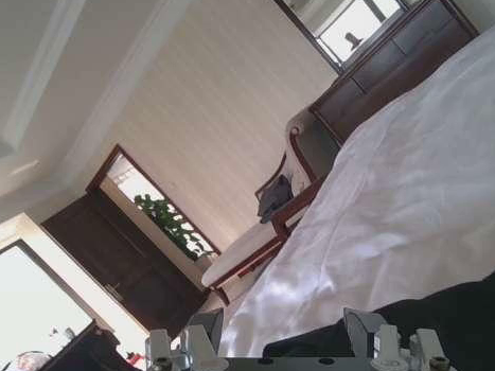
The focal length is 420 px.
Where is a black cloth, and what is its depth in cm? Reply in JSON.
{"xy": [276, 196], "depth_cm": 351.9}
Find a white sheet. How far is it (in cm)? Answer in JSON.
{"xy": [490, 154], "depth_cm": 48.5}
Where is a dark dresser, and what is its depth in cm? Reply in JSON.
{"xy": [422, 38], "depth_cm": 265.5}
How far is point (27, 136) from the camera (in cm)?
372.5
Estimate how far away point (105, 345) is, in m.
3.291
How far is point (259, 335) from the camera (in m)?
0.581
